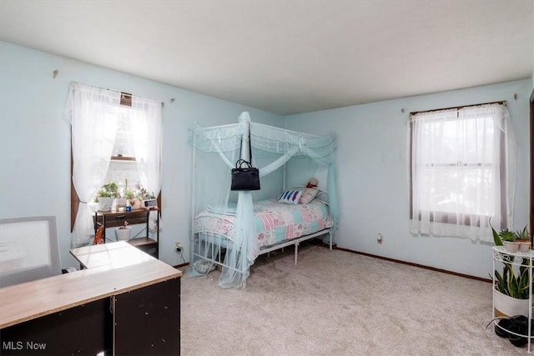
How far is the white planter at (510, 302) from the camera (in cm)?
242.0
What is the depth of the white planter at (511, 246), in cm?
238.5
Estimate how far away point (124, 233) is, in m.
3.15
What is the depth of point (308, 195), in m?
4.74
